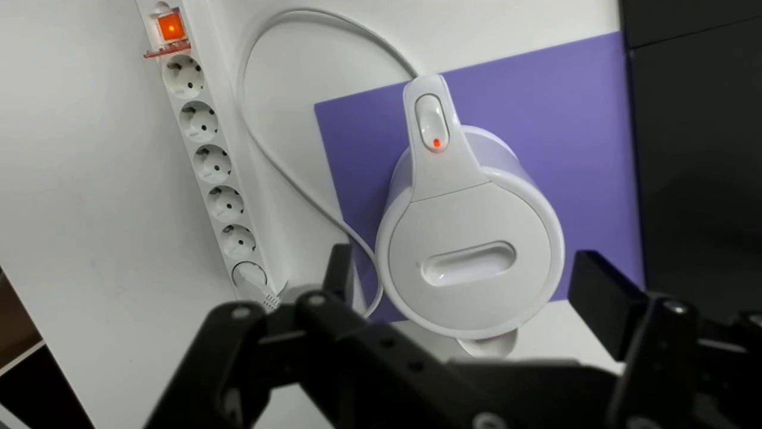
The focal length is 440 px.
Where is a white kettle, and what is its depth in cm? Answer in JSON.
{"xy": [470, 221], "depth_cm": 27.6}
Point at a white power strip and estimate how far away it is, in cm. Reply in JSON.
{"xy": [211, 161], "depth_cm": 45.1}
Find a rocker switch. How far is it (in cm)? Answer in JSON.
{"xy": [430, 116], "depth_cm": 26.3}
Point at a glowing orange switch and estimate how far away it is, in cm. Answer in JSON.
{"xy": [171, 27], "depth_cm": 40.1}
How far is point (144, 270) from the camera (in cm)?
52.8
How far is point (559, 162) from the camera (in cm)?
42.9
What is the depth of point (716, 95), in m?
0.39
